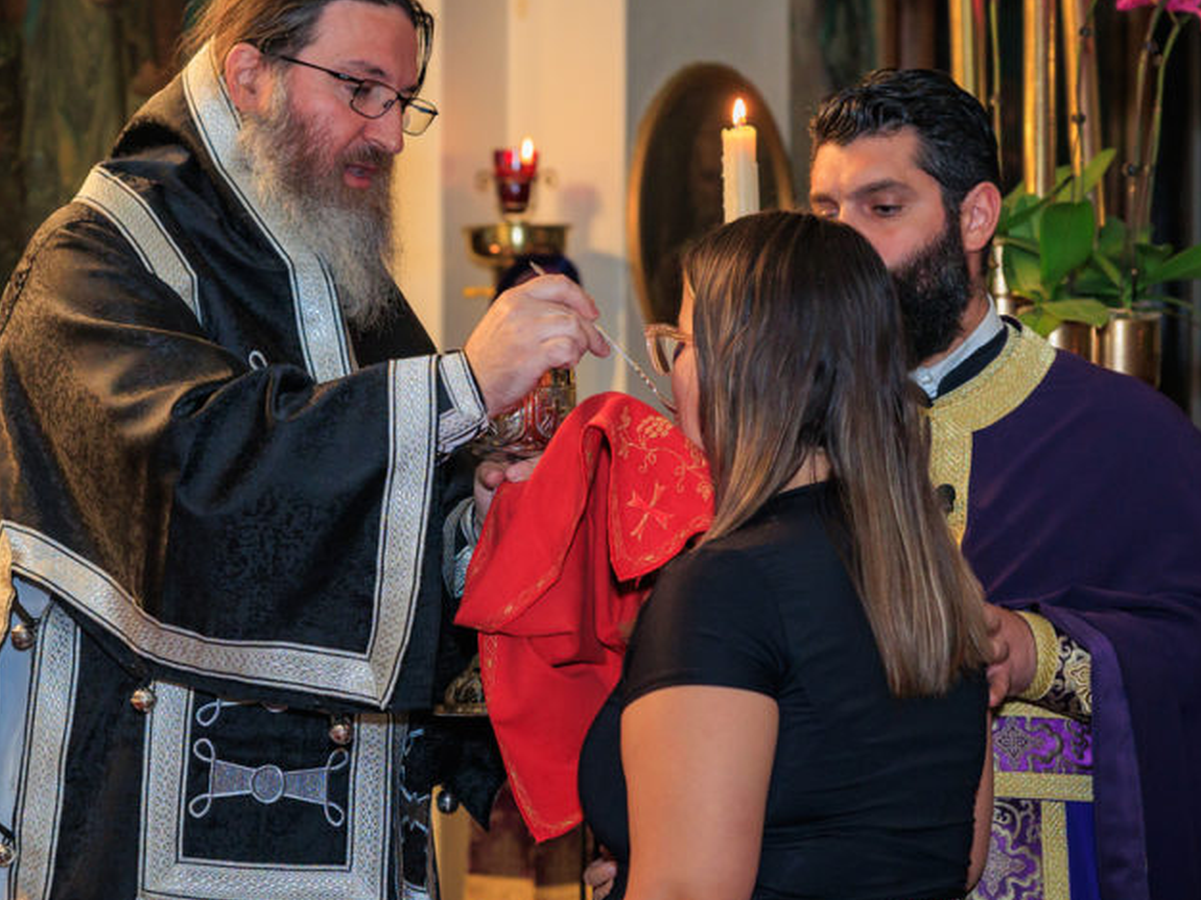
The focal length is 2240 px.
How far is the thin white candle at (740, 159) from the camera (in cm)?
257.6
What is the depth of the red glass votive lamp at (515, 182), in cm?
535.9
